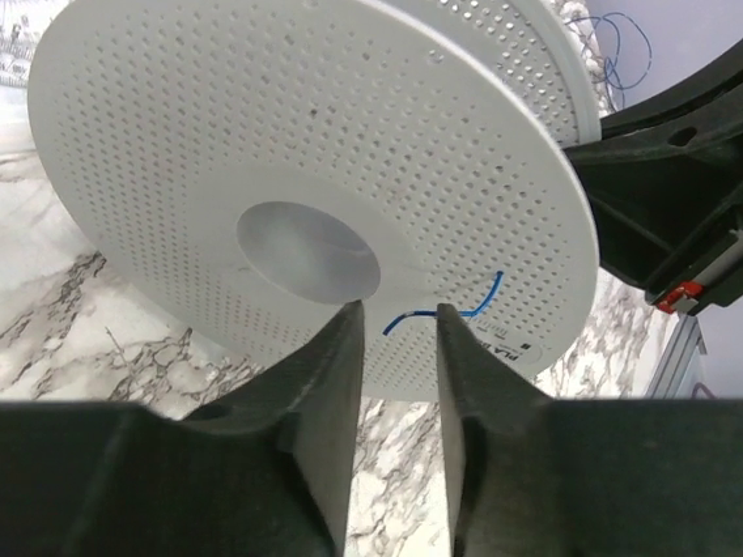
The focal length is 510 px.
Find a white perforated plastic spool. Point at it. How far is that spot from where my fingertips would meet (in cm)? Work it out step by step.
Where the fingertips would meet: pixel (399, 314), depth ≈ 14.9 cm
White perforated plastic spool: pixel (216, 100), depth ≈ 13.7 cm
Forward = object depth − fingertip depth = 13.7 − 14.9 = -1.2 cm
Right of the fingertips ≈ -4.9 cm
Down from the fingertips ≈ -5.9 cm
Total distance = √(forward² + right² + down²) = √((-1.2)² + (-4.9)² + (-5.9)²) = 7.8 cm
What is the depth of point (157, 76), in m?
0.136
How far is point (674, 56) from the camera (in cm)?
63.6
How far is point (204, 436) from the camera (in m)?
0.042
